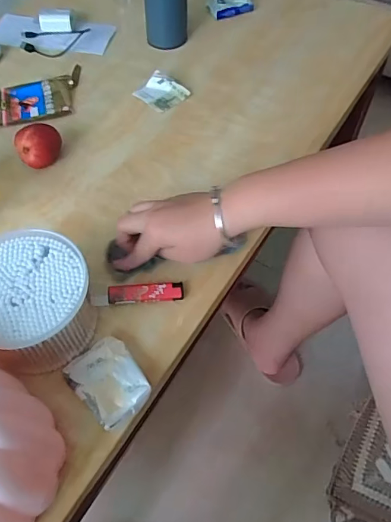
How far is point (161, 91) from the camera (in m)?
0.625
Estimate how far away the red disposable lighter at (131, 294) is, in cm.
45.8
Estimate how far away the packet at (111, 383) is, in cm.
40.5
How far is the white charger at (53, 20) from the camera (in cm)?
72.8
